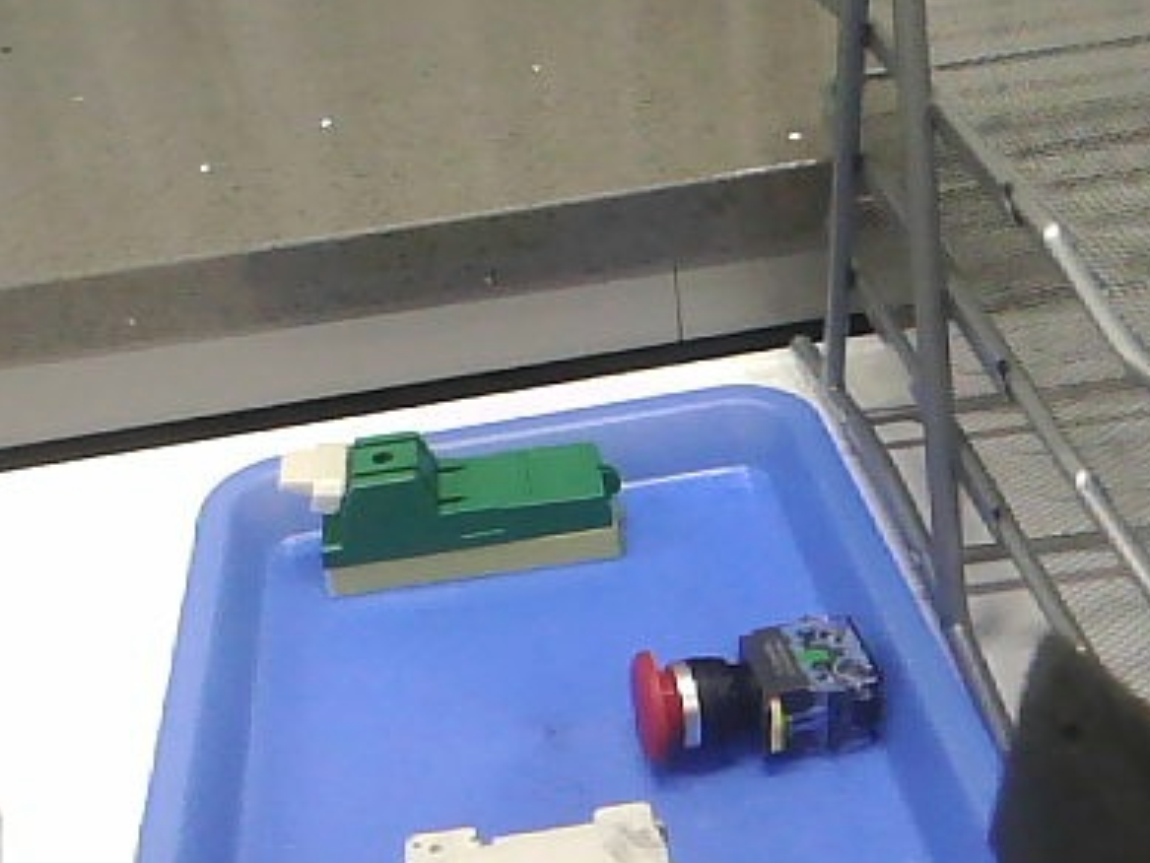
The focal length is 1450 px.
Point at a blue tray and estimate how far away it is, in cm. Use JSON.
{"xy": [335, 728], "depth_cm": 51.7}
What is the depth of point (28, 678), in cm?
56.9
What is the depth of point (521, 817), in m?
0.470
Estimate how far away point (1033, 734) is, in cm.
9.8
